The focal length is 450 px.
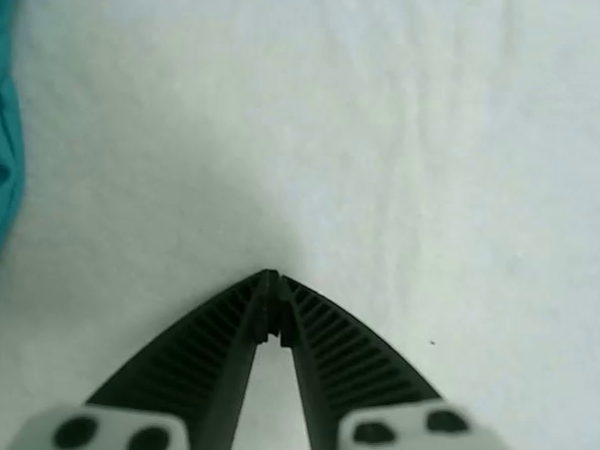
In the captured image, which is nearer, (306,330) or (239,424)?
(306,330)

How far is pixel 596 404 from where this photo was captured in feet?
0.423

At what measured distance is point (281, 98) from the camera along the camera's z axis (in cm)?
10.9

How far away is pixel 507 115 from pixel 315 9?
2.08 inches

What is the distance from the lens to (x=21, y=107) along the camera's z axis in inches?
4.31

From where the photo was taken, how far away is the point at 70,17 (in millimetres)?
105

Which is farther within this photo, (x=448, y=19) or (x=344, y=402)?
(x=448, y=19)

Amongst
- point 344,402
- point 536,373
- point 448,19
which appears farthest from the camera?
point 536,373

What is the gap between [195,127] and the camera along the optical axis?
110mm

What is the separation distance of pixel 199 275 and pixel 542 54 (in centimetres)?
10.0

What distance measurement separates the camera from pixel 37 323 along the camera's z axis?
4.70 inches

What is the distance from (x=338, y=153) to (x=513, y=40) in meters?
0.048

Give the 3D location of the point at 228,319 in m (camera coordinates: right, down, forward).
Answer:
(-0.017, 0.022, 0.107)

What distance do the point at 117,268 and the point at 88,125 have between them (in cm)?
3.6

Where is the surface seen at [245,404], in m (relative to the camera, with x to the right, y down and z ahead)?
(-0.015, 0.049, 0.124)

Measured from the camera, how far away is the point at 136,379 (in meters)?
0.087

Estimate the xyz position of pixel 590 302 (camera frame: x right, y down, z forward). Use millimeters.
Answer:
(78, 21, 122)

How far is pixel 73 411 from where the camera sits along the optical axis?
75 millimetres

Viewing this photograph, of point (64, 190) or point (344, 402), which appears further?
point (64, 190)

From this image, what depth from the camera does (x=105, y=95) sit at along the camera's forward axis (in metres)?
0.109

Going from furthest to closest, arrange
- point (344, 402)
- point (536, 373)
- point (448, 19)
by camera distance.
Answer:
point (536, 373), point (448, 19), point (344, 402)

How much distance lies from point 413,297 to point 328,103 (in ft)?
0.180

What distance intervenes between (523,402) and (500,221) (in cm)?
5.3
